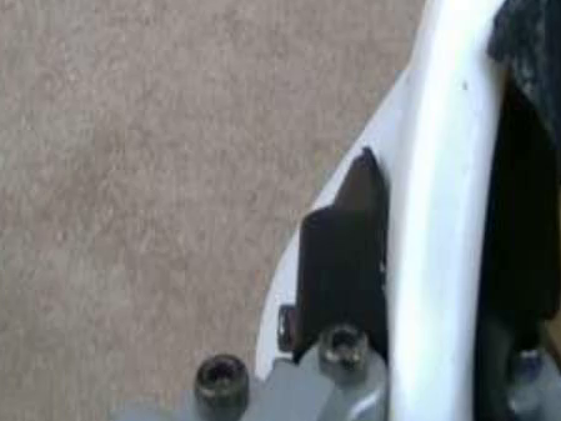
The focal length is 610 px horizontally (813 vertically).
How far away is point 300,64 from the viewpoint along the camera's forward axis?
0.66 metres

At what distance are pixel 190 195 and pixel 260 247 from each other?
0.07 meters

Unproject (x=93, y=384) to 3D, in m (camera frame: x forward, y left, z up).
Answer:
(0.467, 0.137, -0.096)

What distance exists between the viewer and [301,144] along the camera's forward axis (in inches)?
23.99

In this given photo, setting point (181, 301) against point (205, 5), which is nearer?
point (181, 301)

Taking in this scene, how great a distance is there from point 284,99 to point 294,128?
30mm

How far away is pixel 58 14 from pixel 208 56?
150mm

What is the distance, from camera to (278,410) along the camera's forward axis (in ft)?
0.28

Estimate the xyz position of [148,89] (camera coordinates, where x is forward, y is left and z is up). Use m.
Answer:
(0.603, 0.126, 0.088)

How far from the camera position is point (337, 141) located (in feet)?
2.01

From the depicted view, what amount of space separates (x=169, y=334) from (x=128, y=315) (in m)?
0.03

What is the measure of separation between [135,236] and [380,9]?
37.0 cm

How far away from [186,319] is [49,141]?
176mm

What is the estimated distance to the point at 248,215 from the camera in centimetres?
56.0

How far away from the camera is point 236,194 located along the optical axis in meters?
0.57

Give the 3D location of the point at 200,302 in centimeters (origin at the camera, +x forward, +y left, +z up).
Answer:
(51.4, 6.5, -5.7)

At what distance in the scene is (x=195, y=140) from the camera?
589 millimetres

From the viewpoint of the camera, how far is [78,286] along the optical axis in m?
0.50

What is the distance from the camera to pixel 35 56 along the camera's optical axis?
1.960ft
